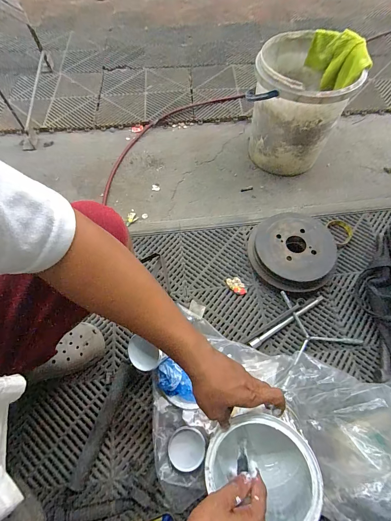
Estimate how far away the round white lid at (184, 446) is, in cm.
55.8
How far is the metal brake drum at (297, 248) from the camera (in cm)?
75.1
